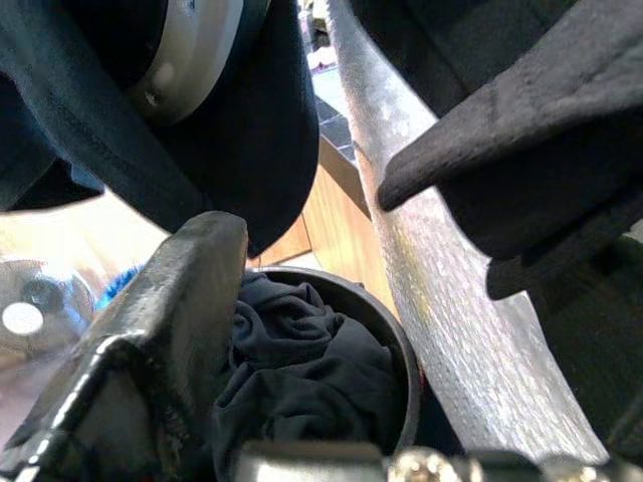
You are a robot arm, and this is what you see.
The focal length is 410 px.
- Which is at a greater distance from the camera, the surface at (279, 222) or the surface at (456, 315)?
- the surface at (279, 222)
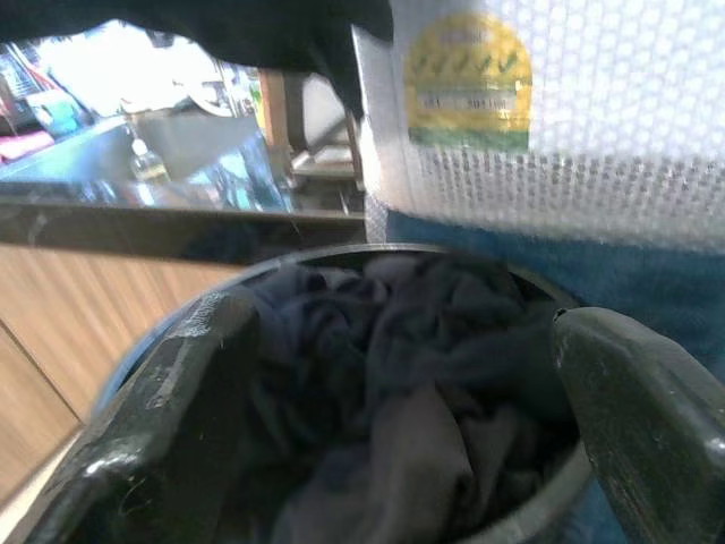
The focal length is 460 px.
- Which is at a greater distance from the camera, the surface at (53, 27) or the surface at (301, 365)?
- the surface at (301, 365)
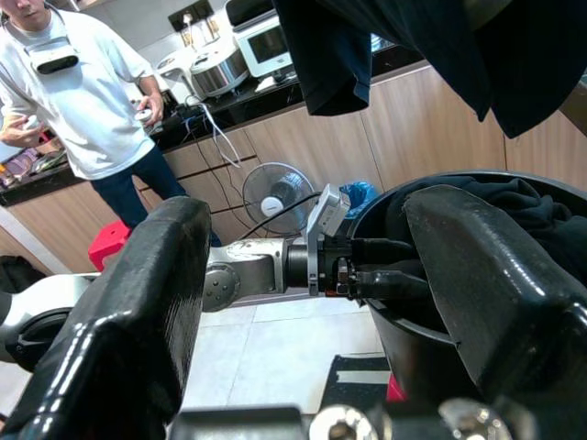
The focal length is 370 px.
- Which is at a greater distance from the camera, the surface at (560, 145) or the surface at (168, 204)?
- the surface at (560, 145)
